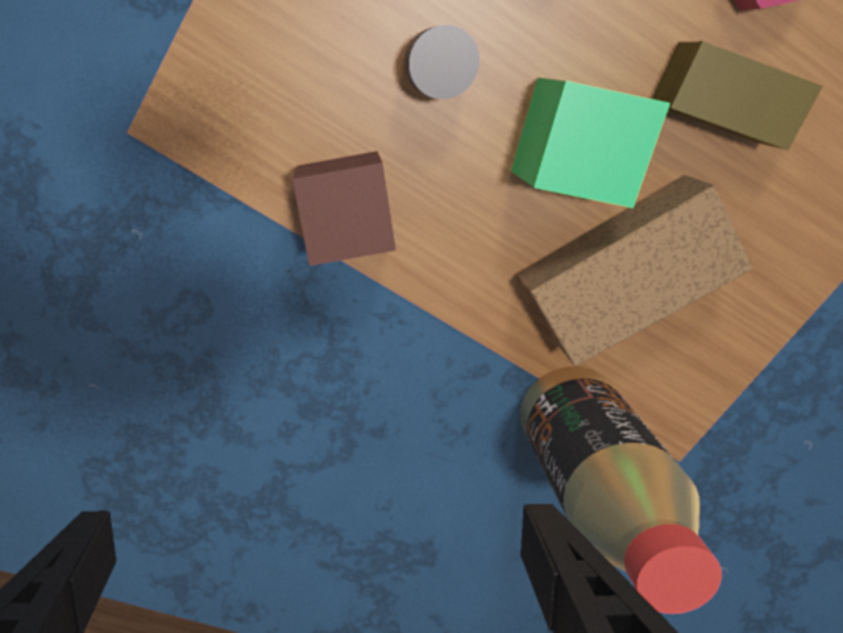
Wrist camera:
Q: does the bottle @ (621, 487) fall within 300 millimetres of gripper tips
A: yes
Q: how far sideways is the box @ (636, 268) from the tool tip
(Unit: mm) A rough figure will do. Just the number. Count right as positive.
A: 139
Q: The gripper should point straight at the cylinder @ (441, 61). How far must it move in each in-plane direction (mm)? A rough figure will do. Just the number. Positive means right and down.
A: [46, -79]
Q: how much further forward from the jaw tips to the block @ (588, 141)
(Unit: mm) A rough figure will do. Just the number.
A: 203
